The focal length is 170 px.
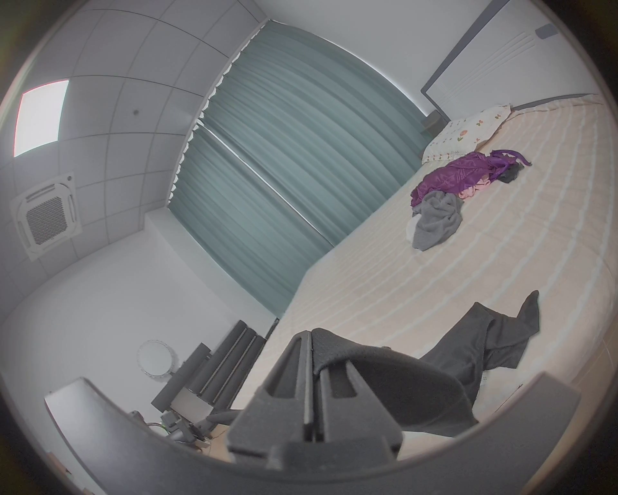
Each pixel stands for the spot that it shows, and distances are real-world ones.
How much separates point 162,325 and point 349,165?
10.113 feet

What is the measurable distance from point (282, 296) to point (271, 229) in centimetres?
107.3

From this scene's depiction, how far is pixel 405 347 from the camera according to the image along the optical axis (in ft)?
0.991

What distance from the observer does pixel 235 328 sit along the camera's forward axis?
7.188 ft

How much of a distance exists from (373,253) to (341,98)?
157.5 cm

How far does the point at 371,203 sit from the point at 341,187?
1.141 ft

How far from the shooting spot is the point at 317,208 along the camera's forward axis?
180.5cm

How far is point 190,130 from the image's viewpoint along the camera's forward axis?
5.690 ft

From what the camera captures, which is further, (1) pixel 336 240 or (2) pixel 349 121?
(1) pixel 336 240

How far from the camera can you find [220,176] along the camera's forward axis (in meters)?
1.951

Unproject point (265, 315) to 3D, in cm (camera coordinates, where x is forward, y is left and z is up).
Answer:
(260.1, 71.5, -112.5)

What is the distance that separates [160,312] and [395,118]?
3695 mm

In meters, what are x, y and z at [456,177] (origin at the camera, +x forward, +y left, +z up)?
(0.448, -0.533, 0.253)

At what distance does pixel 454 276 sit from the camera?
319mm

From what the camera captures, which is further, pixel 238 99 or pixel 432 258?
pixel 238 99

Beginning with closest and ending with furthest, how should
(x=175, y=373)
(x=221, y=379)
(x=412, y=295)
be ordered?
(x=412, y=295)
(x=175, y=373)
(x=221, y=379)

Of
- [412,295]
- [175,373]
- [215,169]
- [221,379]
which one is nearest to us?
[412,295]

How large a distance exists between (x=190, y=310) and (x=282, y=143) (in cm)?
259.7

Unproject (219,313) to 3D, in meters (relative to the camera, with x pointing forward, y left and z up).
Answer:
(2.362, 1.428, -1.047)

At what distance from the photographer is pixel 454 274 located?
1.051 ft

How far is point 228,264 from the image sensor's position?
2520 mm

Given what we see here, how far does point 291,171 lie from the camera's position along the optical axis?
171.2 centimetres
